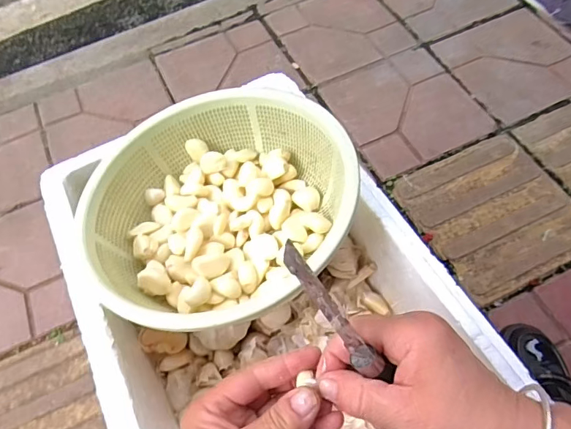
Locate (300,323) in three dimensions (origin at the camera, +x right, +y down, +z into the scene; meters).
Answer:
(0.015, 0.113, 0.472)

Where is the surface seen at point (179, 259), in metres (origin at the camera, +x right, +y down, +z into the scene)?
(-0.101, 0.043, 0.431)

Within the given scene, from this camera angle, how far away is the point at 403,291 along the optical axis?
42.5cm

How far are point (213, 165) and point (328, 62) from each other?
2.328 ft

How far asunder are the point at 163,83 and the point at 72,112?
0.739 ft

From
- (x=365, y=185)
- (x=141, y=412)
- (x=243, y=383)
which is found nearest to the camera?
(x=243, y=383)

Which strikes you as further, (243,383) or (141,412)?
(141,412)

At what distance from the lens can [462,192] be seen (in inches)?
35.28

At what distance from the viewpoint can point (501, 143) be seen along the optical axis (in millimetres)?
958

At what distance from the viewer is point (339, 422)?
0.266 meters

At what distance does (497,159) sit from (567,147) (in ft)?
0.476

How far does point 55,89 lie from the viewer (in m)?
1.113

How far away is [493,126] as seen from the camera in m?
0.975

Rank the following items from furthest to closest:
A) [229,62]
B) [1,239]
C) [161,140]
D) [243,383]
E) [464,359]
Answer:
[229,62] > [1,239] > [161,140] > [243,383] > [464,359]

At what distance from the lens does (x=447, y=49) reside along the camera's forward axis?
1.099 metres

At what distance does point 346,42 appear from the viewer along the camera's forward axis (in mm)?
1134

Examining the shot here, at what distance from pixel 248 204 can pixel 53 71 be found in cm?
96.5

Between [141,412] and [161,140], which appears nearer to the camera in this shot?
[141,412]

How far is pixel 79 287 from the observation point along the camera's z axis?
38.7 centimetres

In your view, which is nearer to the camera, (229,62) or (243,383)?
(243,383)

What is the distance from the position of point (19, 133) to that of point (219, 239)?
33.39 inches

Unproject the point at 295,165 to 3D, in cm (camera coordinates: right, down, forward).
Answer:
(1.0, -5.4, 49.3)

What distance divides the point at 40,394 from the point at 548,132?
1.105 metres
